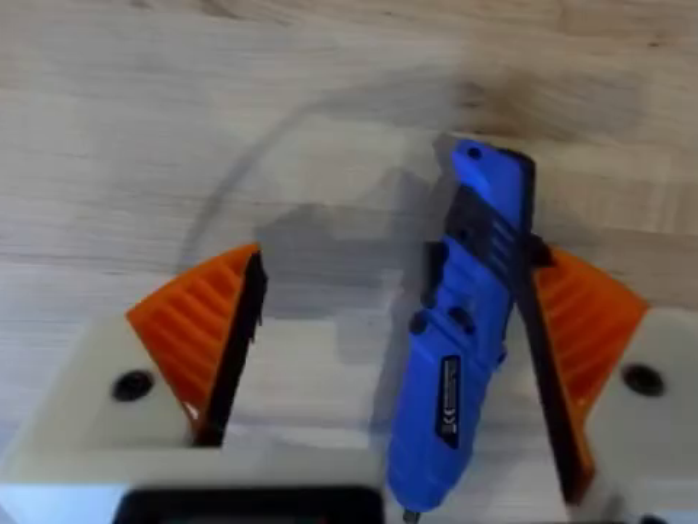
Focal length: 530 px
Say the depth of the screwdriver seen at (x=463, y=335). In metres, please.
Depth: 0.270 m.
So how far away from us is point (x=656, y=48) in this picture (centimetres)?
It's about 28.5 cm away.
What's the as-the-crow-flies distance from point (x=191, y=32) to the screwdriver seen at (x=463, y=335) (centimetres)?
The distance is about 20.9 cm.
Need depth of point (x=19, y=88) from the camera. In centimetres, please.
It's roughly 27.9 cm from the lens.
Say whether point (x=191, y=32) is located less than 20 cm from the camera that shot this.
No.
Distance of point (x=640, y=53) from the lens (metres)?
Somewhere near 0.285 m.
